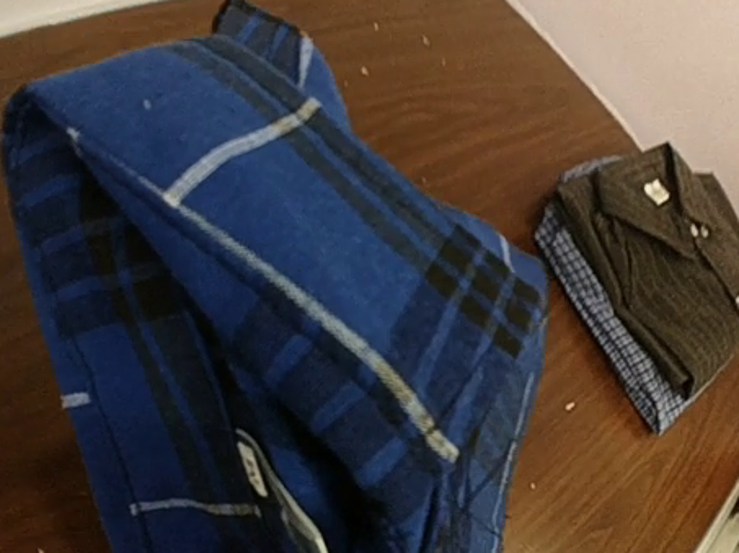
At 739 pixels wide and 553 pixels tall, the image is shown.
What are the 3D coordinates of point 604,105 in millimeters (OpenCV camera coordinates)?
(305, -228, 652)

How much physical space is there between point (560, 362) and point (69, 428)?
0.359m

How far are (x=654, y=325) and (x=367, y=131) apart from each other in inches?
11.77

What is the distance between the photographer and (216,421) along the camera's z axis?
0.334 ft

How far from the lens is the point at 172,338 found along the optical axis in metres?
0.101

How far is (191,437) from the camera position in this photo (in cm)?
10.3

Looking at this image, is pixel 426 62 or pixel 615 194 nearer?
pixel 615 194

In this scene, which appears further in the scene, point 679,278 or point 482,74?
point 482,74

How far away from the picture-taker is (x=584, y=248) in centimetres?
44.6

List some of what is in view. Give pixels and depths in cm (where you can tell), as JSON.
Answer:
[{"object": "plaid shirt", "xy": [281, 348]}, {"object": "pale blue shirt", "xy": [615, 335], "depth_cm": 42.7}, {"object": "grey shirt", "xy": [672, 274], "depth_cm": 44.2}]

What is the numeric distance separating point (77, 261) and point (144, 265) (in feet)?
0.048

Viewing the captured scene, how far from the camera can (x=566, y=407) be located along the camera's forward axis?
1.319ft

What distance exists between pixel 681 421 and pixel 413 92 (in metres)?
0.406

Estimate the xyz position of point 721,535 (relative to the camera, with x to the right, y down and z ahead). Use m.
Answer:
(0.326, 0.233, 0.393)

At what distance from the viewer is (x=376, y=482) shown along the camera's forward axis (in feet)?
0.260

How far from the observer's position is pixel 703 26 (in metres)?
0.552

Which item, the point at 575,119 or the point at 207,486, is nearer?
the point at 207,486

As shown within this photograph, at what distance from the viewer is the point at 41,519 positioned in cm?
24.7
